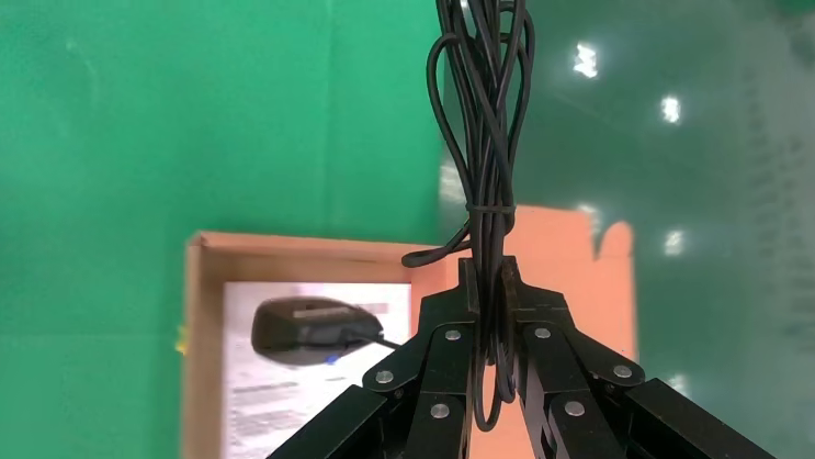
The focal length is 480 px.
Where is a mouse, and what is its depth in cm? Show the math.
Pixel: (314, 327)
Opposite edges: (251, 331), (382, 331)
Apparent size = 382 − 251 = 131 px
Physical size ≈ 9.6 cm
Depth = focal length × physical size / apparent size = 480 × 9.6 / 131 = 35.2 cm
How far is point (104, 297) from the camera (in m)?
0.28
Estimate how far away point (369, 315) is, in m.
0.38
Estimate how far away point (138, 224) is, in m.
0.30
